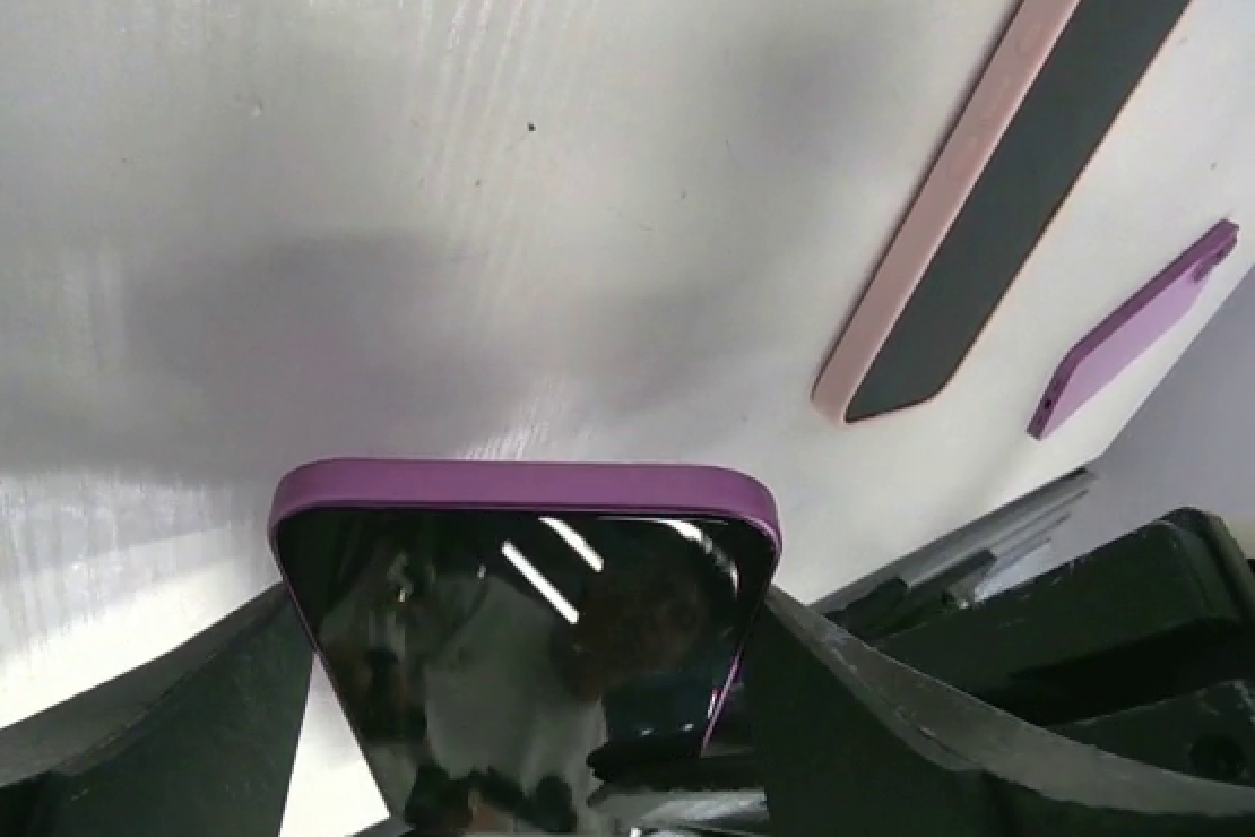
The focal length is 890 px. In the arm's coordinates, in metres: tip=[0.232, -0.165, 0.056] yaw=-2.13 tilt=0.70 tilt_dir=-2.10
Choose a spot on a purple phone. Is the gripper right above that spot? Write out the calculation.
Purple phone: at (514, 618)
Going straight down, the gripper lands at: (527, 600)
Error right in the picture ≈ -0.008 m
Error up in the picture ≈ 0.011 m (measured in the arm's xy plane; from this camera angle, the point appears below the landing spot)
Picture right, in the arm's axes = (cos(yaw), sin(yaw)) = (cos(-2.13), sin(-2.13)) = (-0.531, -0.848)
Picture up, in the arm's axes = (-sin(yaw), cos(yaw)) = (0.848, -0.531)
Move = error right * picture right + error up * picture up = -0.008 * (-0.531, -0.848) + 0.011 * (0.848, -0.531) = (0.014, 0.001) m
New position = tip + move = (0.232, -0.165) + (0.014, 0.001) = (0.246, -0.164) m
Distance to move = sqrt(0.014^2 + 0.001^2) = 0.014 m
Lined up (within 0.02 m)? 0.014 < 0.02, so yes
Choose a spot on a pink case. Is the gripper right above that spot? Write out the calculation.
Pink case: at (1011, 64)
Going straight down, the gripper lands at: (527, 600)
Error right in the picture ≈ 0.176 m
Error up in the picture ≈ 0.030 m
Picture right, in the arm's axes = (cos(yaw), sin(yaw)) = (cos(-2.13), sin(-2.13)) = (-0.531, -0.848)
Picture up, in the arm's axes = (-sin(yaw), cos(yaw)) = (0.848, -0.531)
Move = error right * picture right + error up * picture up = 0.176 * (-0.531, -0.848) + 0.030 * (0.848, -0.531) = (-0.068, -0.165) m
New position = tip + move = (0.232, -0.165) + (-0.068, -0.165) = (0.164, -0.330) m
Distance to move = sqrt((-0.068)^2 + (-0.165)^2) = 0.178 m
Lined up (within 0.02 m)? 0.178 >= 0.02, so no
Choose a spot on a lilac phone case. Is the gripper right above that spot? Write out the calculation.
Lilac phone case: at (1111, 347)
Going straight down, the gripper lands at: (527, 600)
Error right in the picture ≈ 0.410 m
Error up in the picture ≈ -0.179 m (measured in the arm's xy plane; from this camera angle, the point appears above the landing spot)
Picture right, in the arm's axes = (cos(yaw), sin(yaw)) = (cos(-2.13), sin(-2.13)) = (-0.531, -0.848)
Picture up, in the arm's axes = (-sin(yaw), cos(yaw)) = (0.848, -0.531)
Move = error right * picture right + error up * picture up = 0.410 * (-0.531, -0.848) + (-0.179) * (0.848, -0.531) = (-0.370, -0.253) m
New position = tip + move = (0.232, -0.165) + (-0.370, -0.253) = (-0.138, -0.418) m
Distance to move = sqrt((-0.370)^2 + (-0.253)^2) = 0.448 m
Lined up (within 0.02 m)? 0.448 >= 0.02, so no
